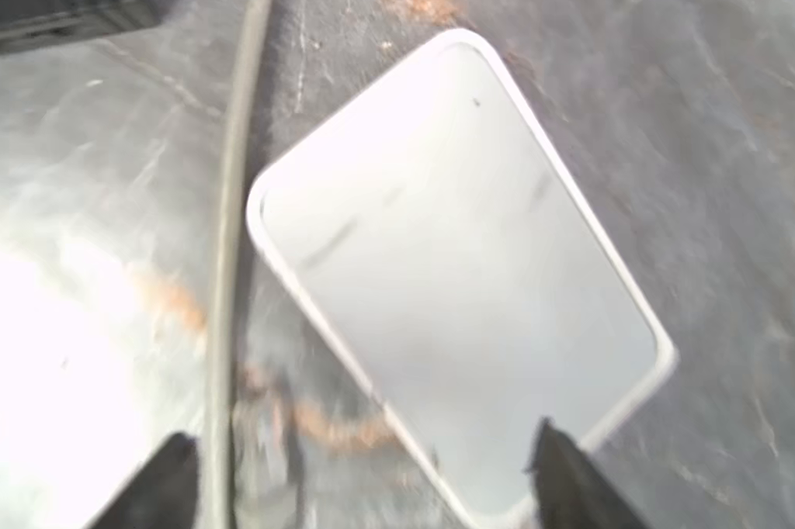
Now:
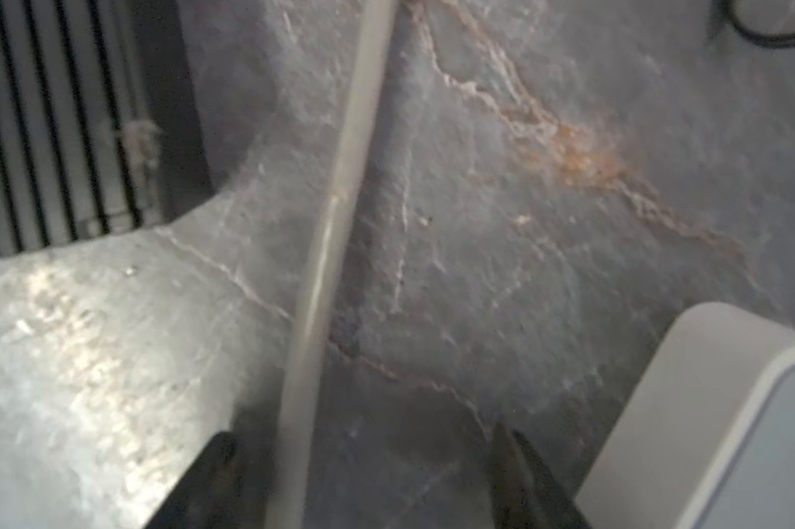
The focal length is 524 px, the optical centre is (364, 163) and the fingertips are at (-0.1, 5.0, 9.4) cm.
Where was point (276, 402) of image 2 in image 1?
[213, 180]
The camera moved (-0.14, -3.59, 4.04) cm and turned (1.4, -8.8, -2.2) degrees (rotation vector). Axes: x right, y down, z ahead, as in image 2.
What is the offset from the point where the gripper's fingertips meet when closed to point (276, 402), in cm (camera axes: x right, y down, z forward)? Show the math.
Same point in image 1: (213, 180)
Lens distortion: small
With the camera's turn undone = (213, 180) rotated by (-1.4, 8.8, 2.2) degrees = (296, 188)
Disparity in y = 188 - 402 = -214 px
Pixels from centre = 188 - 163 = 25 px
Depth = (focal length * move down - pixels from centre * move ahead) / disparity = (524 * (-3.59) - 25 * 4.04) / (-214) = (-1881.16 - 101) / (-214) = -1982.16 / (-214) = 9.3 cm
Right of the camera ~ -1.6 cm
Down from the camera ~ 4.0 cm
Offset = (right, down, depth) - fingertips = (-1.6, 4.0, 9.3) - (-0.1, 5.0, 9.4) = (-1.5, -1.0, -0.1) cm
If I closed now, would that point be between the fingertips? maybe
